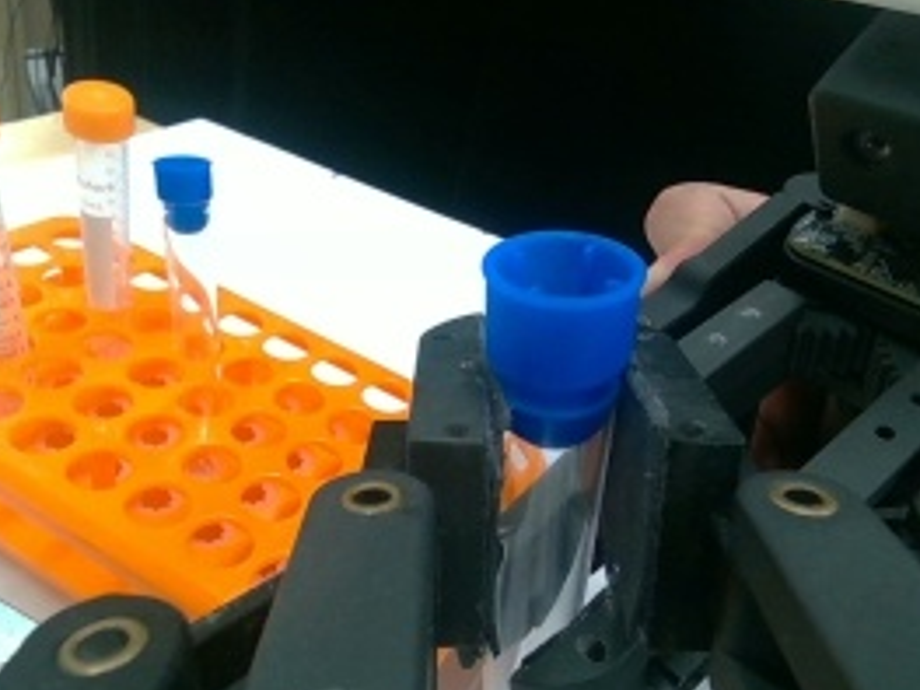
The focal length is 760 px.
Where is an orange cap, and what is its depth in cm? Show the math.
Position in the image: (99, 106)
Opposite edges: (99, 82), (99, 141)
Apparent span = 141 - 82 = 59 px
Real span: about 1.9 cm
Depth = focal length * real span / apparent span = 760 * 1.9 / 59 = 24.5 cm
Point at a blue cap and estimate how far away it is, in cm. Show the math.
Position in the image: (568, 274)
Opposite edges: (564, 232), (564, 446)
Apparent span = 446 - 232 = 214 px
Real span: about 2.6 cm
Depth = focal length * real span / apparent span = 760 * 2.6 / 214 = 9.2 cm
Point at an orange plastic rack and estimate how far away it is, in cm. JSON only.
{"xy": [131, 460], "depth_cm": 22.7}
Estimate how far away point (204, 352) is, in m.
0.260
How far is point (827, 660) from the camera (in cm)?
5.5
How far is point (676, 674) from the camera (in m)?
0.111
